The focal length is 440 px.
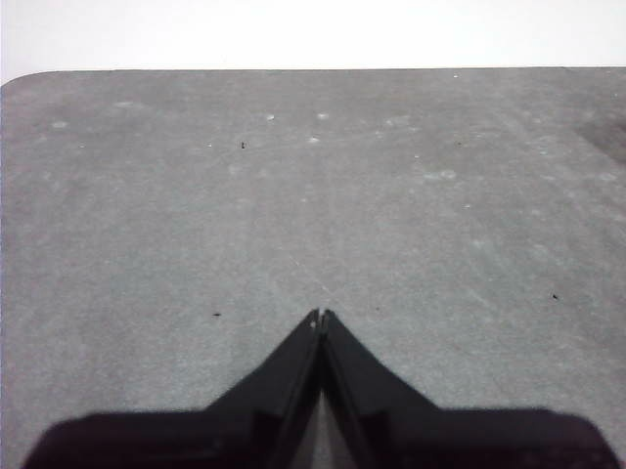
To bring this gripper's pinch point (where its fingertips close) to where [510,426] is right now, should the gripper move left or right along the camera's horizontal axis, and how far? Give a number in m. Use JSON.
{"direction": "right", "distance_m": 0.023}

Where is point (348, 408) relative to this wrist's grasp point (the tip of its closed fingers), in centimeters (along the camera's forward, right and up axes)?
(-5.0, 0.5, -0.6)

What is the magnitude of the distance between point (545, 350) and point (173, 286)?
9.05 inches

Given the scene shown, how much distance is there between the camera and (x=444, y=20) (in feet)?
2.152

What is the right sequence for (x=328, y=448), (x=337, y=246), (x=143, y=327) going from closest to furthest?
(x=328, y=448) < (x=143, y=327) < (x=337, y=246)

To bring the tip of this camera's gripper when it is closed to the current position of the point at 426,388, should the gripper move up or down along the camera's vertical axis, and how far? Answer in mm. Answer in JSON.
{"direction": "down", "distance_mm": 54}

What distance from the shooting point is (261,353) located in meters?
0.249

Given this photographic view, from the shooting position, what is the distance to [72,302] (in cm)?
27.8

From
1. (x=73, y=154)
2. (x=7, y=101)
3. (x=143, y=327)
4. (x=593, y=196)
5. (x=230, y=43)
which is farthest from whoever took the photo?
(x=230, y=43)

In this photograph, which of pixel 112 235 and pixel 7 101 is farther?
pixel 7 101

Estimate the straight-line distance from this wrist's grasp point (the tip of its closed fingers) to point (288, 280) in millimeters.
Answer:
167

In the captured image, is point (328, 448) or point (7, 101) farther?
point (7, 101)

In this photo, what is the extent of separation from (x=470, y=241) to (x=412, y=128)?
0.213m

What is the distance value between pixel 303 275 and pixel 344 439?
214mm

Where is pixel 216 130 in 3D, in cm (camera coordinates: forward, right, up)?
(49.3, -11.5, 11.6)

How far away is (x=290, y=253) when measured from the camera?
0.322m

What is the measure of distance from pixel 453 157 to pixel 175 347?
1.074ft

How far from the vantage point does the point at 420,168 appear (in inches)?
17.01

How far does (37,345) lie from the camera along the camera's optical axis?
251 mm

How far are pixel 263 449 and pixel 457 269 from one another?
27.1cm

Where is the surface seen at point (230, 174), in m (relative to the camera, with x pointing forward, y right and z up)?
(0.414, -0.084, 0.057)

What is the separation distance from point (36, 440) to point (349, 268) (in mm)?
198

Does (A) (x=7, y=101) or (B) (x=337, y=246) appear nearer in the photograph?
(B) (x=337, y=246)

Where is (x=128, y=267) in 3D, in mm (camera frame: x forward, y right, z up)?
(305, -131, -22)

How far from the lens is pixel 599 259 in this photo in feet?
1.062

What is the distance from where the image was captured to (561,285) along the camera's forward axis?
11.82 inches

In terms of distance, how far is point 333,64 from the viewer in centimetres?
68.0
